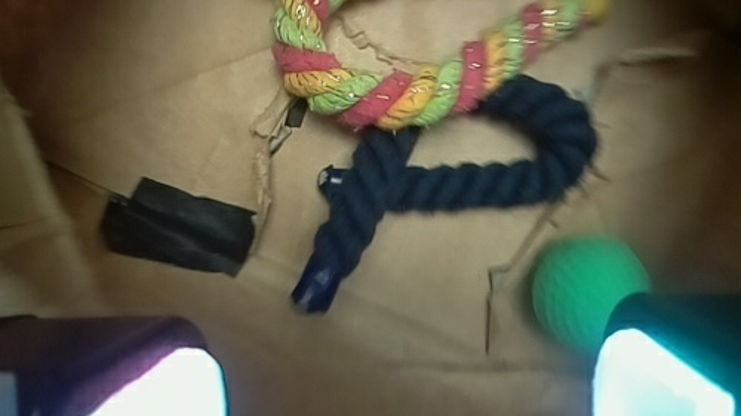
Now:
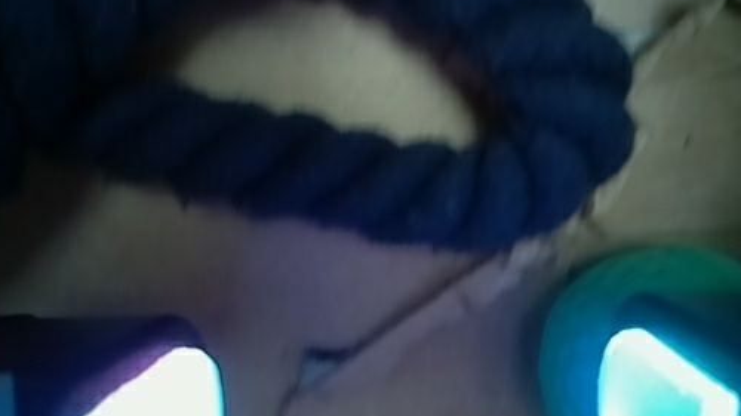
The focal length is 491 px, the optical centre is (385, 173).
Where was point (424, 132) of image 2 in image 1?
[515, 157]
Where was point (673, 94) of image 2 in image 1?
[616, 106]
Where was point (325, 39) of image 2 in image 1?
[459, 132]
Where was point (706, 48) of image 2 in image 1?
[622, 83]
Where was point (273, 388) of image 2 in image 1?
[480, 292]
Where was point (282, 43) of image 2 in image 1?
[443, 139]
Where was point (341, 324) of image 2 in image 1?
[502, 254]
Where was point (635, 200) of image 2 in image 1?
[615, 159]
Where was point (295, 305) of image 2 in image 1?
[479, 250]
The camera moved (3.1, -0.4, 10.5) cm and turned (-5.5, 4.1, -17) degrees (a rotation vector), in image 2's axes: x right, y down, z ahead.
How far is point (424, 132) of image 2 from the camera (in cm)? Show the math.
In image 1: (515, 157)
Lens distortion: small
Corrected for the turn = (515, 157) rotated by (5.5, -4.1, 17) degrees = (485, 144)
Parallax in x = 485 - 424 = 61 px
Pixels from centre = 485 - 385 = 100 px
Depth = (focal length * move right - pixels from centre * move ahead) / parallax = (491 * 3.1 - 100 * 10.5) / 61 = (1522.1 - 1050) / 61 = 472.1 / 61 = 7.7 cm
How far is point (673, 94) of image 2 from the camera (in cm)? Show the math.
In image 1: (616, 106)
Lens distortion: too large to triangulate
Estimated depth ≈ 8.4 cm
